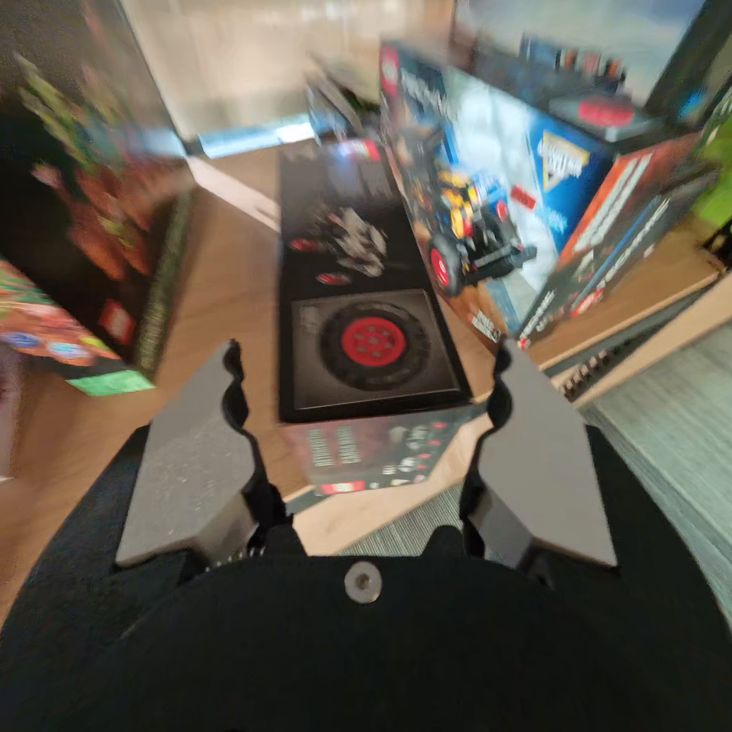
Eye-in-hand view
Operator: Do you think the point at (580, 518) or the point at (273, 443) is closer to the camera? Reply in plain English.
Robot: That's the point at (580, 518).
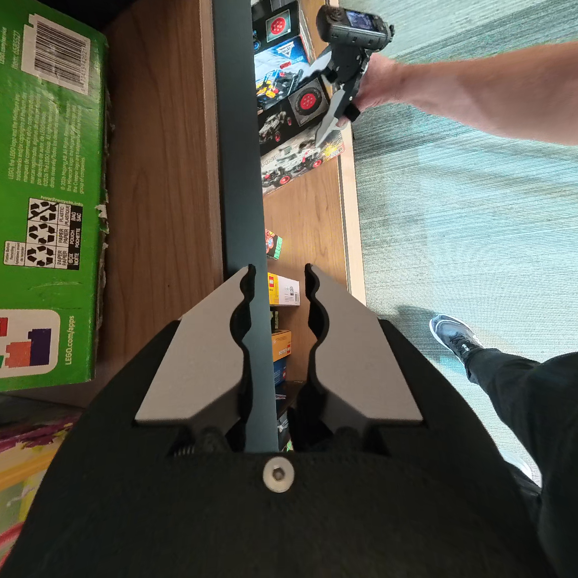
Operator: Do you think the point at (439, 215) or the point at (573, 126) is closer to the camera? Reply in plain English.
Robot: That's the point at (573, 126).
